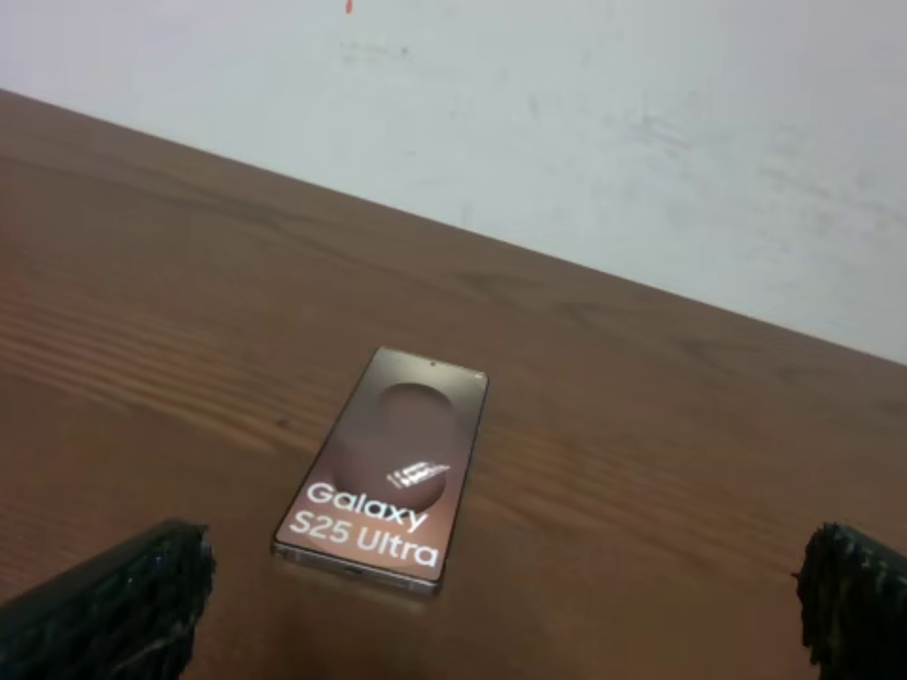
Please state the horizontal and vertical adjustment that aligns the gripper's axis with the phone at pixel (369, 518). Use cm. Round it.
Go 6 cm left and 13 cm down.
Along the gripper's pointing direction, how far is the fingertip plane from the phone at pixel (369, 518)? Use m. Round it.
0.15 m.
